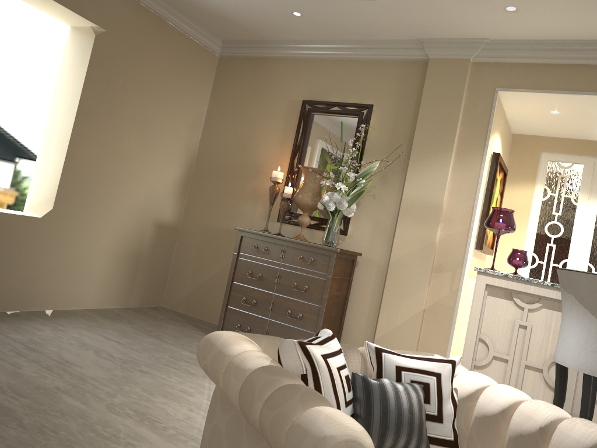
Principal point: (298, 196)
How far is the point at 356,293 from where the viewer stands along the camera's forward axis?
12.1 ft

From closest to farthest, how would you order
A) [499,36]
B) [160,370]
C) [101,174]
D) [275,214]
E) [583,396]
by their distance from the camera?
[583,396] < [160,370] < [499,36] < [101,174] < [275,214]

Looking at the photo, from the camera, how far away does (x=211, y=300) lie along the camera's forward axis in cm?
424

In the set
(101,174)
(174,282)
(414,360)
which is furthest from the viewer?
(174,282)

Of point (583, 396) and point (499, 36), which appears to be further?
point (499, 36)

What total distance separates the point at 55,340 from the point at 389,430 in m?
2.26

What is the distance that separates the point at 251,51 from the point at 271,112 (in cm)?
60

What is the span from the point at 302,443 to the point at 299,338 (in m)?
2.55

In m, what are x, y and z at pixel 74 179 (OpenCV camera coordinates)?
(-1.52, -0.11, 3.51)

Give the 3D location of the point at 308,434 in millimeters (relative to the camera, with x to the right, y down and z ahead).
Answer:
(17, 391, 849)

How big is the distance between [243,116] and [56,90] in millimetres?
1458

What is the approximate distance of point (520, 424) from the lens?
4.20ft

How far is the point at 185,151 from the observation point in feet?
14.5

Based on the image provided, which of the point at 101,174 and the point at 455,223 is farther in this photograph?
the point at 101,174

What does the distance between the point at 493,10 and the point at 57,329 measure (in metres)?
3.21

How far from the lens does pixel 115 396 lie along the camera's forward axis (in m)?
2.22

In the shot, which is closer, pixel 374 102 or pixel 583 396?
pixel 583 396

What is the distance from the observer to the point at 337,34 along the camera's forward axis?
12.9ft

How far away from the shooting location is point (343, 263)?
137 inches

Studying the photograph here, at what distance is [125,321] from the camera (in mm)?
3637

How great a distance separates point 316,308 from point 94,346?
1335 mm

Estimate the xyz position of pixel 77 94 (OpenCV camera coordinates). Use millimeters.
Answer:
(-1488, -686, 3473)

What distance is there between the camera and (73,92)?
11.5 ft
